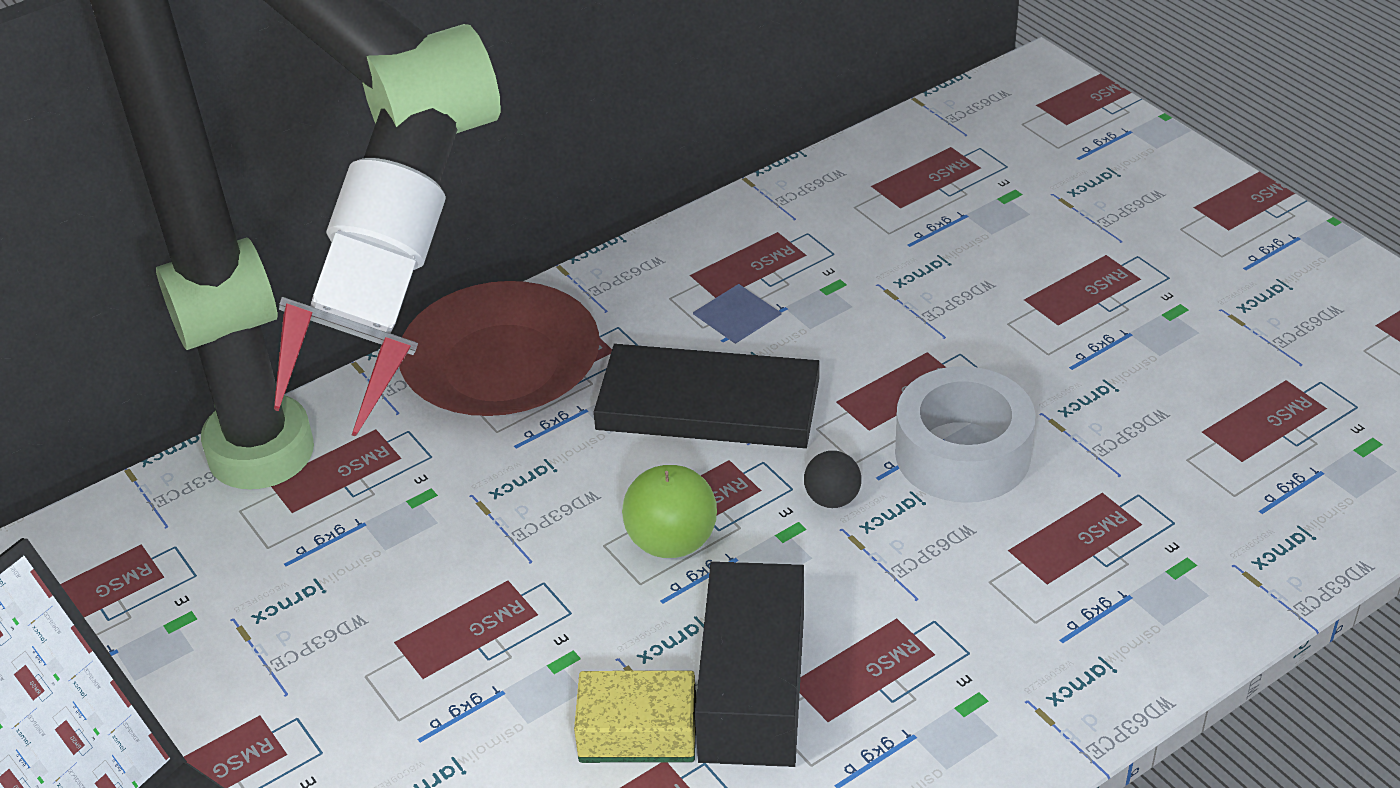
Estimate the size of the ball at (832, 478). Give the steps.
True size ≈ 4.6 cm
Edge pixels: (812, 499), (852, 459)
Size in the image = √((852 − 812)² + (499 − 459)²) = 57 px
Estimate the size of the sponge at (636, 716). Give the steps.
True size ≈ 8.6 cm
Edge pixels: (575, 716), (694, 716)
Size in the image = 694 − 575 = 119 px
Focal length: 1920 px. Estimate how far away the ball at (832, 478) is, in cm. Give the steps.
Distance from the camera = focal length × true size ÷ size in the image = 1920 × 4.6 ÷ 57 = 154.9 cm
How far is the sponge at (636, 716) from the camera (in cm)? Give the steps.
Distance from the camera = focal length × true size ÷ size in the image = 1920 × 8.6 ÷ 119 = 138.8 cm
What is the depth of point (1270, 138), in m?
3.274
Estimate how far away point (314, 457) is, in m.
1.653
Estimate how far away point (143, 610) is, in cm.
153.4
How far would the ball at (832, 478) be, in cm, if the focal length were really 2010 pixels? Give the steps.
Distance from the camera = focal length × true size ÷ size in the image = 2010 × 4.6 ÷ 57 = 162.2 cm
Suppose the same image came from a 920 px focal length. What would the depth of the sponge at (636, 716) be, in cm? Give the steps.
Distance from the camera = focal length × true size ÷ size in the image = 920 × 8.6 ÷ 119 = 66.5 cm
